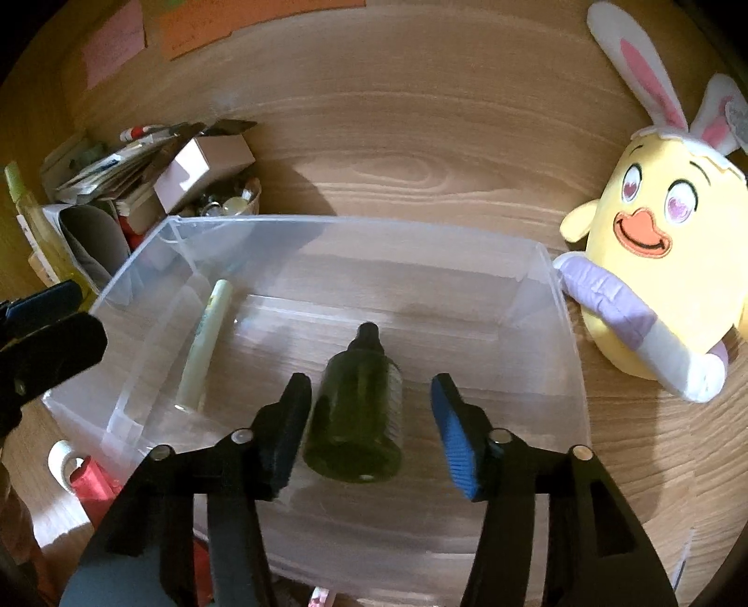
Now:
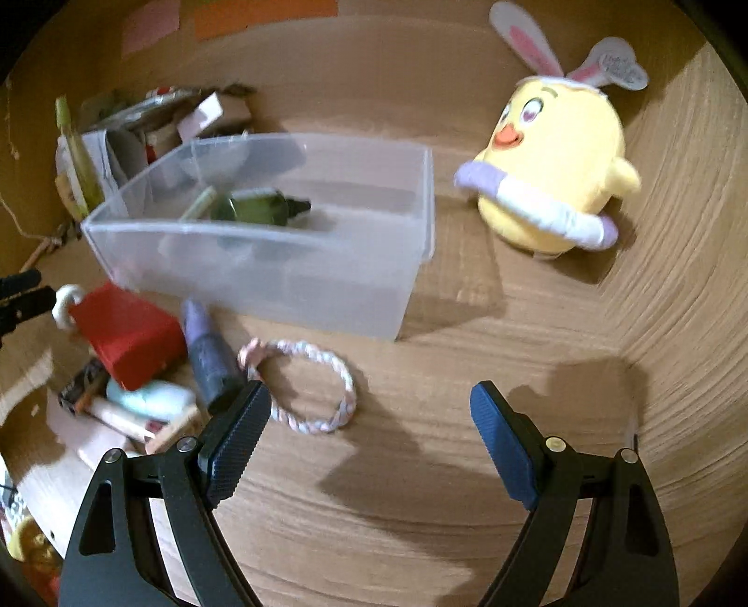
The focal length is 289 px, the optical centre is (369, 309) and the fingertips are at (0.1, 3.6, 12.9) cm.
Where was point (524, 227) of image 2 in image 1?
[646, 370]
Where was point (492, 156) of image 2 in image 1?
[618, 256]
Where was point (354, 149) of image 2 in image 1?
[419, 233]
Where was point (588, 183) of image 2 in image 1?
[725, 324]
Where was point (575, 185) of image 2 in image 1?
[712, 325]
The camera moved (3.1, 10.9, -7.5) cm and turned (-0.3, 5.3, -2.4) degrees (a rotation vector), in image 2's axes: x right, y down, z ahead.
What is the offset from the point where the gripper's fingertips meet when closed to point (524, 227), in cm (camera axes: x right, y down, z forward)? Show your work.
In image 1: (646, 370)
Lens distortion: too large to triangulate
Estimated depth ≈ 20.2 cm
Right of the camera ≈ 12.5 cm
Down from the camera ≈ -6.7 cm
Offset = (right, down, depth) − fingertips = (12.5, -6.7, 20.2) − (0.1, 3.6, 12.9) = (12.4, -10.3, 7.3) cm
Is that point where the fingertips would close? no
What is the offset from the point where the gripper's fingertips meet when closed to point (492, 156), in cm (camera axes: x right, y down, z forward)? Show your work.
In image 1: (618, 256)
Lens distortion: too large to triangulate
Estimated depth ≈ 21.2 cm
Right of the camera ≈ 10.9 cm
Down from the camera ≈ -13.6 cm
Offset = (right, down, depth) − fingertips = (10.9, -13.6, 21.2) − (0.1, 3.6, 12.9) = (10.8, -17.2, 8.3) cm
Is that point where the fingertips would close? no
